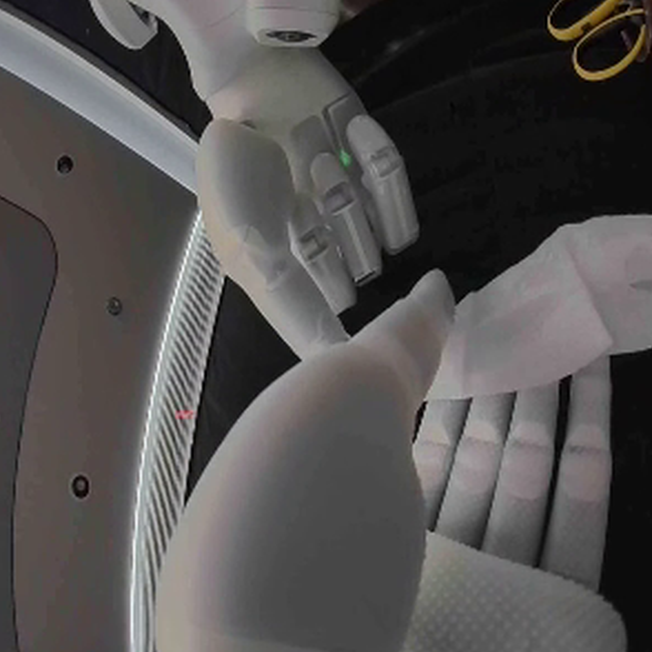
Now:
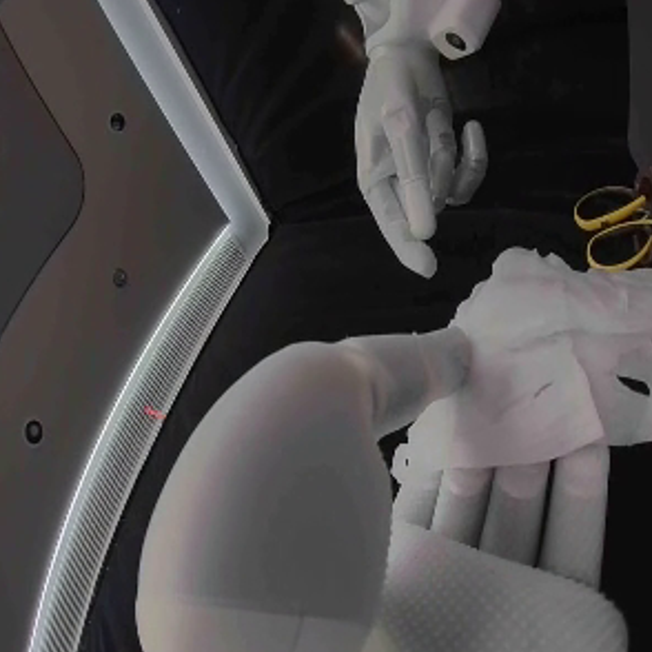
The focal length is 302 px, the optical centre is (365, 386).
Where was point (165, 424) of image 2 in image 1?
[198, 421]
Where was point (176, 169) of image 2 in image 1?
[135, 177]
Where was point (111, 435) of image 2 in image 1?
[152, 453]
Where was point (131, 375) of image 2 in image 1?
[154, 389]
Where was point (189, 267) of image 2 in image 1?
[177, 261]
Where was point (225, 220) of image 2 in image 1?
[198, 200]
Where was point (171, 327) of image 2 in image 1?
[177, 325]
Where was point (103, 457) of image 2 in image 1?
[150, 477]
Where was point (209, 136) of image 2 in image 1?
[157, 129]
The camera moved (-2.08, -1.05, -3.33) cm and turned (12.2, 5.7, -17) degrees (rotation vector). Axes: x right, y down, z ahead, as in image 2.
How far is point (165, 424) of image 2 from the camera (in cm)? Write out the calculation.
In image 1: (198, 421)
Lens distortion: too large to triangulate
Estimated depth: about 111.8 cm
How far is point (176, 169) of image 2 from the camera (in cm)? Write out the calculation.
In image 1: (135, 177)
Lens distortion: too large to triangulate
Estimated depth: about 105.0 cm
